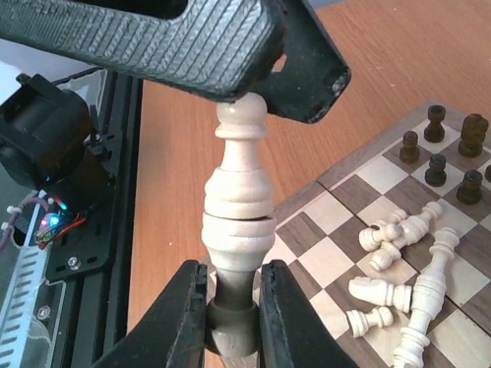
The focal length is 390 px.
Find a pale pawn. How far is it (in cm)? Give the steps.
Pixel: (238, 222)
Opposite edges: (203, 222), (275, 227)
Size in pixels = sqrt((275 - 203)^2 + (227 - 222)^2) = 72 px
Physical size ≈ 1.6 cm
Distance from the camera = focal length * physical size / size in pixels = 390 * 1.6 / 72 = 8.7 cm
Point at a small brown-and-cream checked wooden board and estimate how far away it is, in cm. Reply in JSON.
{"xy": [488, 333], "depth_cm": 22.7}
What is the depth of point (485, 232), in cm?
26.7
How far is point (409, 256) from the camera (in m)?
0.271
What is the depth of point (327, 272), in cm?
28.1
